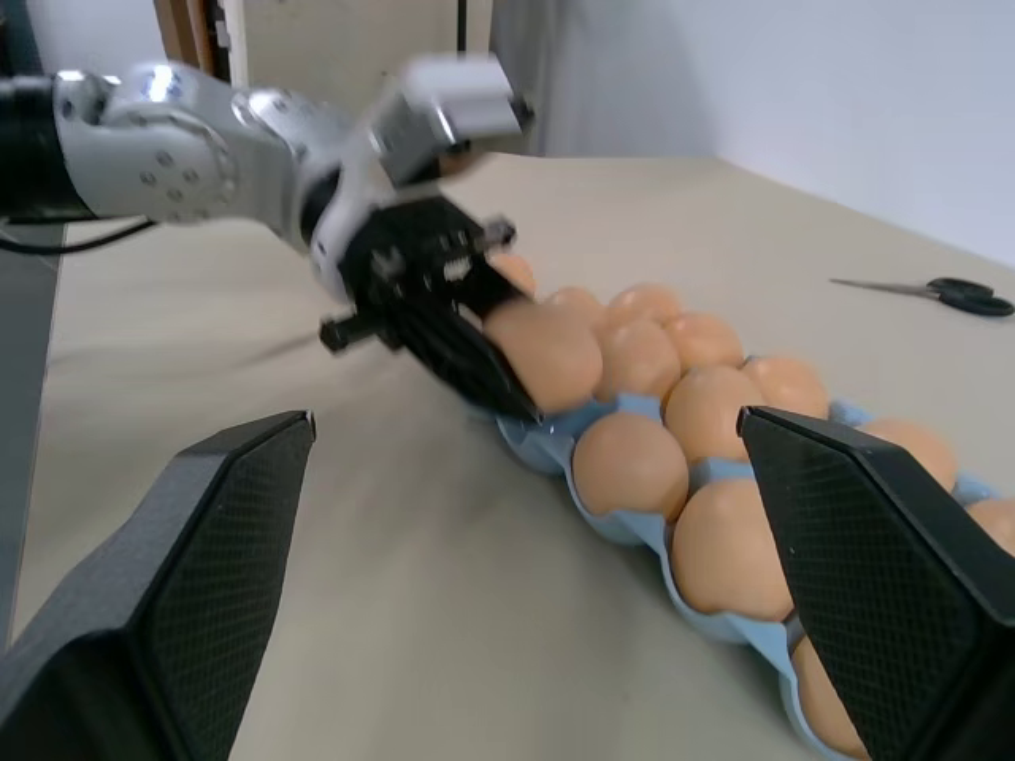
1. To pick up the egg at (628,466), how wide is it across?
~4.2 centimeters.
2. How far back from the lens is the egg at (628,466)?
~22.9 centimeters.
